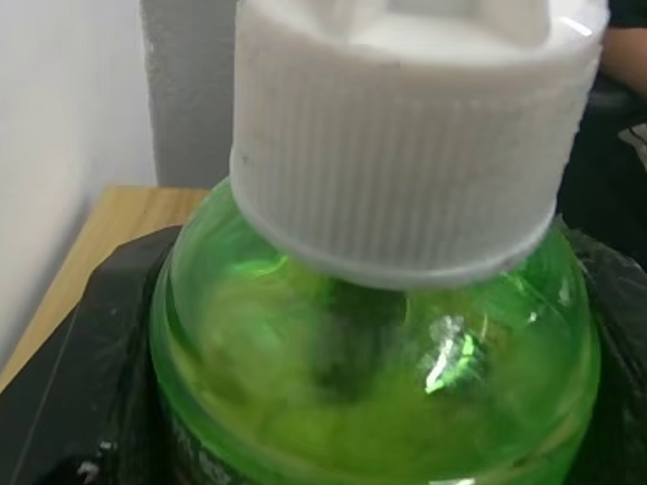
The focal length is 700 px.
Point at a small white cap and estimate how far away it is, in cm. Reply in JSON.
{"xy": [422, 13], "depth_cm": 5.5}
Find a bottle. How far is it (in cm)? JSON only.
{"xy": [376, 343], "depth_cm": 5.8}
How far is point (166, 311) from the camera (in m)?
0.066
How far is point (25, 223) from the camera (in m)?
0.433
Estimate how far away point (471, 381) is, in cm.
6.0
